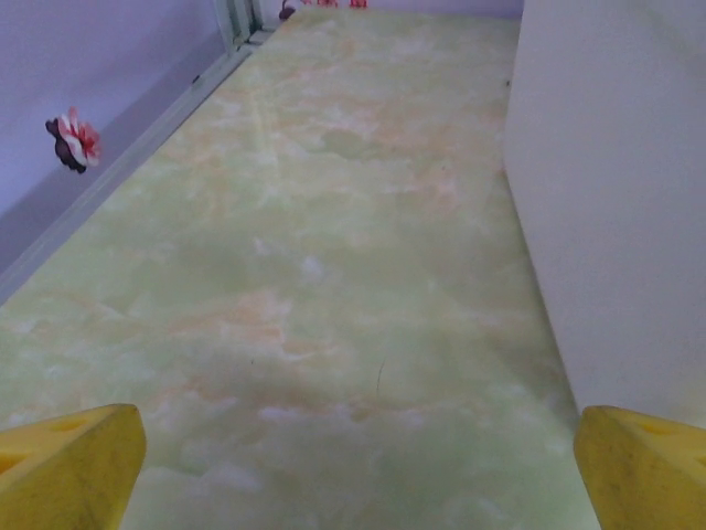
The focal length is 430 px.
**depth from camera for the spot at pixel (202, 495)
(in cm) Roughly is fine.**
14 centimeters

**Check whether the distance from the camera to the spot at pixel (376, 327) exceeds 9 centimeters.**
yes

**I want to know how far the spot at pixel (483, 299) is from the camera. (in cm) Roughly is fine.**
19 centimeters

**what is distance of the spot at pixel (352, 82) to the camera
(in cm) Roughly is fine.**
32 centimeters

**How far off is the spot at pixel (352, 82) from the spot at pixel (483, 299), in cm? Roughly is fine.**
21 centimeters

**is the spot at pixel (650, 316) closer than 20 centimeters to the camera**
yes

